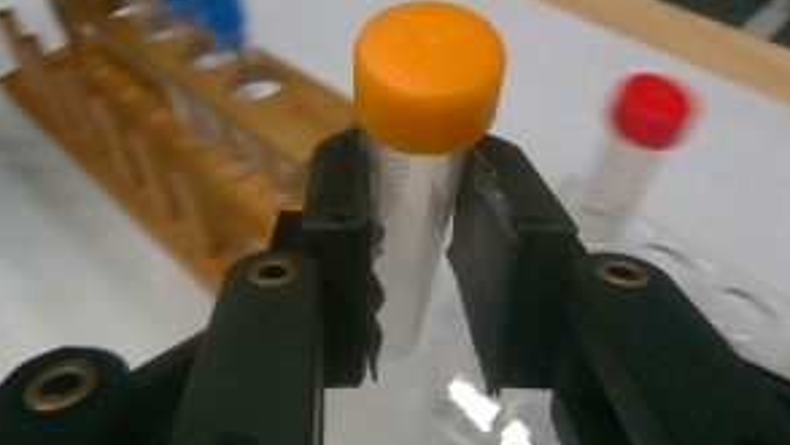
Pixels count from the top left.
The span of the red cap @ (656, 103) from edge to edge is 1.8 centimeters.
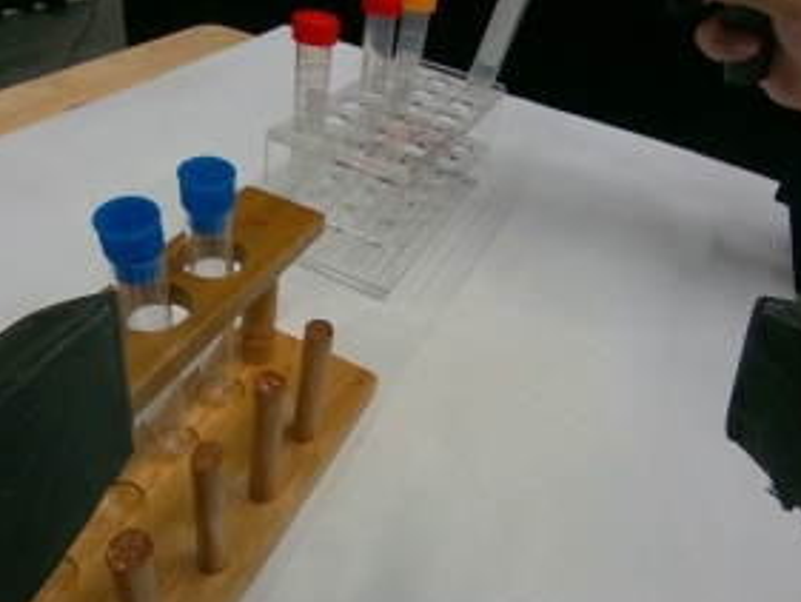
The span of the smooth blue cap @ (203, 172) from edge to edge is 1.5 centimeters.
